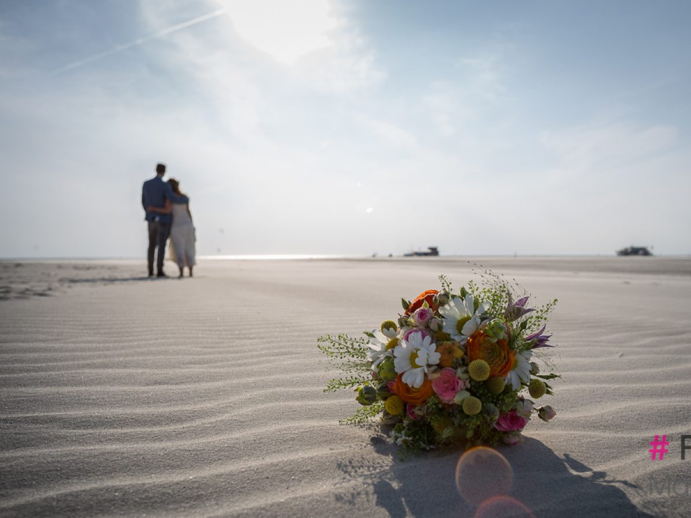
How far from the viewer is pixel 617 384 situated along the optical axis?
2705 millimetres

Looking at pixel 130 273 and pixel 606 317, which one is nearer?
pixel 606 317

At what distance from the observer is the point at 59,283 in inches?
391

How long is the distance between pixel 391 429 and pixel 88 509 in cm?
126

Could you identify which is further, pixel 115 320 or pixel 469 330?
pixel 115 320

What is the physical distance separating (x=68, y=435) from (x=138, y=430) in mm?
288

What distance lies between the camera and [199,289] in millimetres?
8605

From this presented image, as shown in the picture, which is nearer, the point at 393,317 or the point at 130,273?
the point at 393,317

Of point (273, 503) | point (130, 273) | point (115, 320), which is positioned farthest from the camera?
point (130, 273)

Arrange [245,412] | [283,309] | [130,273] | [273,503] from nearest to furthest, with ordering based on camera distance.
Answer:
1. [273,503]
2. [245,412]
3. [283,309]
4. [130,273]

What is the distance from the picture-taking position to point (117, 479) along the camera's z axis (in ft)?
5.47

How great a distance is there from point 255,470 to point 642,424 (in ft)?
6.46

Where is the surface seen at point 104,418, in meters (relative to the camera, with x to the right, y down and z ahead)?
(-1.22, 0.82, 2.23)

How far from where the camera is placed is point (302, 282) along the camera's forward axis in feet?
35.9

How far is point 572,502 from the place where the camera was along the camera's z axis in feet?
4.71

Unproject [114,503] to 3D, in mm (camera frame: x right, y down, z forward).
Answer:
(-797, 855, 1524)

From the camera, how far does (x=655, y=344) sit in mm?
3812

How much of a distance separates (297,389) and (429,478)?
1269 mm

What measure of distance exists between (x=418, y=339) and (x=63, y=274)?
1520 centimetres

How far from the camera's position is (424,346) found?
5.48ft

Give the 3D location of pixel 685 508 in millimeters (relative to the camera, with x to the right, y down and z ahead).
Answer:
(1224, 900, 1401)

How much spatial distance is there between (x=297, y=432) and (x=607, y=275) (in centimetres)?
1663

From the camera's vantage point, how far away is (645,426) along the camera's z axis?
6.76 feet
